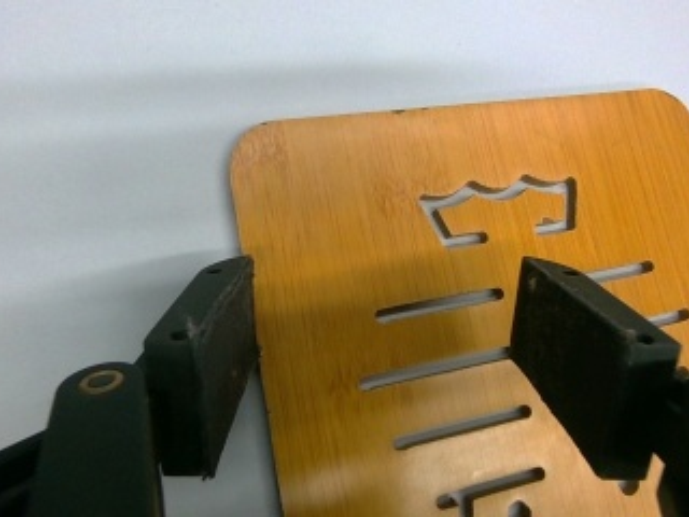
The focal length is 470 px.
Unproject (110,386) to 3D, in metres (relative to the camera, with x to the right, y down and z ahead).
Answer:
(-0.032, 0.017, 0.063)

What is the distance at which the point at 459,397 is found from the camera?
4.52 inches

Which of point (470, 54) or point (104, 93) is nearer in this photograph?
point (104, 93)

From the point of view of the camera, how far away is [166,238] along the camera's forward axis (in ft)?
0.376

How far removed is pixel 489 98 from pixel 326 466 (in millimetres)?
111

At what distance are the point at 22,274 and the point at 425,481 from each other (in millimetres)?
106

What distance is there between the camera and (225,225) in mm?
117

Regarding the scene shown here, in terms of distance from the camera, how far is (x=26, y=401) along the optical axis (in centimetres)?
10.3

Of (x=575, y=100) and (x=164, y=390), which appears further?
(x=575, y=100)

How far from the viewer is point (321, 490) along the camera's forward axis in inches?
4.19

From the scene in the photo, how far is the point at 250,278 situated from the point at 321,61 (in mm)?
72

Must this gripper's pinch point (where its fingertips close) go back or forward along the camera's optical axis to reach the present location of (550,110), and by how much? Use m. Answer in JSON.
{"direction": "forward", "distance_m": 0.021}

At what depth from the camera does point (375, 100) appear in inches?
5.16

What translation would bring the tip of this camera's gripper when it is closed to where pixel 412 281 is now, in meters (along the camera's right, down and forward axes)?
(0.008, -0.002, 0.005)

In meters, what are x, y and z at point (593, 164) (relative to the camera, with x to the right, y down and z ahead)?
(0.072, -0.027, 0.134)

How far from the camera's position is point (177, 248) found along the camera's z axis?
0.114 meters

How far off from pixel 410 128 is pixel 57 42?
93mm

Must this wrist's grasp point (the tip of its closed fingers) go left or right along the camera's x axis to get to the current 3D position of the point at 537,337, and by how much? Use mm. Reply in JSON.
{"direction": "right", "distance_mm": 27}

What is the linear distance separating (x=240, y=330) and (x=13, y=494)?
0.124 feet

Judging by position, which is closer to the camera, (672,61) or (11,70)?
(11,70)

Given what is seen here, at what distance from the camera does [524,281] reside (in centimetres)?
9.3

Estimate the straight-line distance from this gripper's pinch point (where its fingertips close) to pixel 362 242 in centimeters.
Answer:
1.3

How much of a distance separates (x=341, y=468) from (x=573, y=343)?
0.197 ft

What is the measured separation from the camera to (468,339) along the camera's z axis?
11.8 centimetres

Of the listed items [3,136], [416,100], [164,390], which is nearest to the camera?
[164,390]

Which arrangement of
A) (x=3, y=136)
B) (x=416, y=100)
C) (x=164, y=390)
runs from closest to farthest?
(x=164, y=390), (x=3, y=136), (x=416, y=100)

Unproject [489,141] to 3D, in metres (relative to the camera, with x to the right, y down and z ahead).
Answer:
(0.040, -0.033, 0.129)
